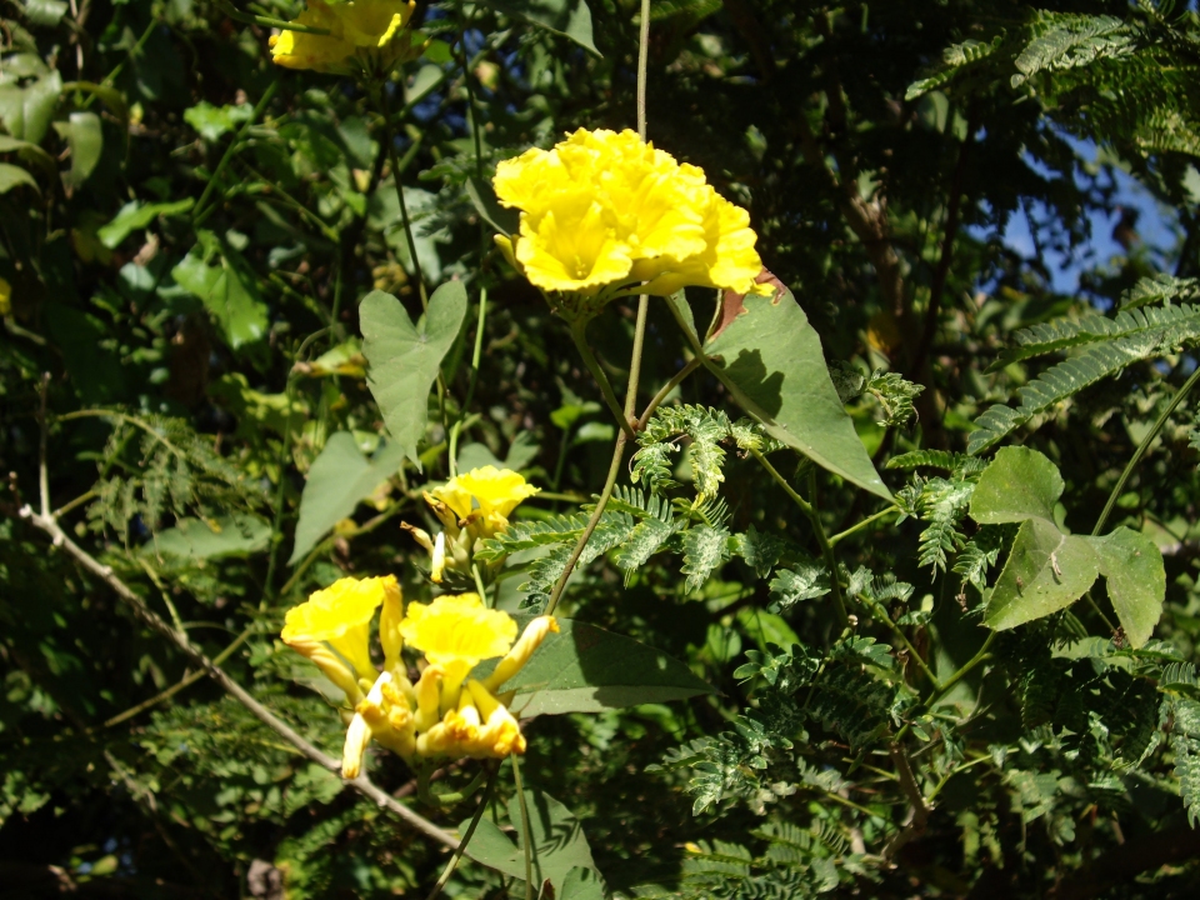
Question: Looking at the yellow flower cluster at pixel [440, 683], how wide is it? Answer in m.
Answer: 0.066 m

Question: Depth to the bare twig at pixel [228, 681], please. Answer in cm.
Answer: 47.8 cm

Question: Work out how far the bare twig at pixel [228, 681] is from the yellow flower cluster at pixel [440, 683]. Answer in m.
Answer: 0.139 m

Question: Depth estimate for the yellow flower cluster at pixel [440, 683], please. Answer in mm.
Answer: 368 mm

